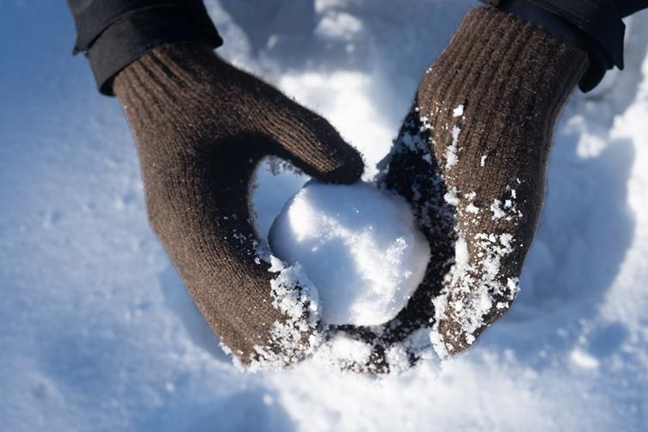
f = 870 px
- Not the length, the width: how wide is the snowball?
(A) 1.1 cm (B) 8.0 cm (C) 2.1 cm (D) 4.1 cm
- B
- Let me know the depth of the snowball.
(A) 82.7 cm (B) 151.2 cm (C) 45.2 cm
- C
